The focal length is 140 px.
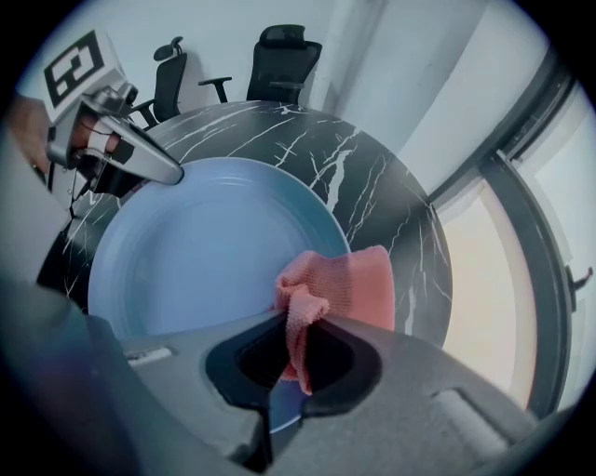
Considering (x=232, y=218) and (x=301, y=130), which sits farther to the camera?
(x=301, y=130)

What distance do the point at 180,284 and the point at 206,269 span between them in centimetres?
2.9

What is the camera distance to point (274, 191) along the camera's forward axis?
0.146 m

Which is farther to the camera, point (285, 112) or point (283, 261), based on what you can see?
point (285, 112)

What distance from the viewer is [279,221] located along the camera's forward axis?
0.140m

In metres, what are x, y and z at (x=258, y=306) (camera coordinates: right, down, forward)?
(-0.035, 0.057, 0.107)

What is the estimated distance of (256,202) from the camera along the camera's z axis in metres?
0.144

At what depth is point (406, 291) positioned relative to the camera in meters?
0.138

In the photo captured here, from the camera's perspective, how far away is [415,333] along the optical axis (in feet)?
0.377

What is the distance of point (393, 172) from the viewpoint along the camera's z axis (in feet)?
0.847

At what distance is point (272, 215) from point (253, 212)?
20 mm

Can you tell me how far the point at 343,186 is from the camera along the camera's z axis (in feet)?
0.646

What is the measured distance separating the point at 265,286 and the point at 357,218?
0.137 m

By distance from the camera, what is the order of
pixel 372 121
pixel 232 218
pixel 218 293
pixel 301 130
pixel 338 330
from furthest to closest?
pixel 372 121
pixel 301 130
pixel 232 218
pixel 218 293
pixel 338 330

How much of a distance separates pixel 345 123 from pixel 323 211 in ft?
1.370

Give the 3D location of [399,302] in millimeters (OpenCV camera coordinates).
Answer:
(112, 72, 130)

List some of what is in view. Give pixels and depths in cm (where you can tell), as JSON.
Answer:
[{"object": "cloth", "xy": [341, 289]}, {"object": "plate", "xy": [206, 251], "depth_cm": 11.8}]

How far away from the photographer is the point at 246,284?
0.371 feet
